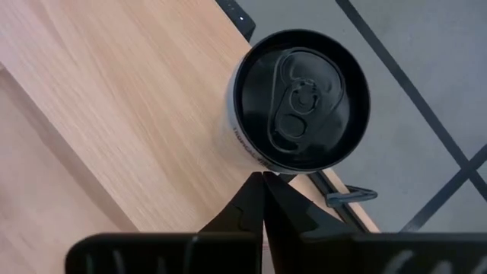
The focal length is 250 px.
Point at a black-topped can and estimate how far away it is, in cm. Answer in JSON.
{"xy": [298, 97], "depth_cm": 9.4}
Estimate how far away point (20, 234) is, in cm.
33.8
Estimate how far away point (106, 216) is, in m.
0.357
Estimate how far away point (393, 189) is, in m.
1.367
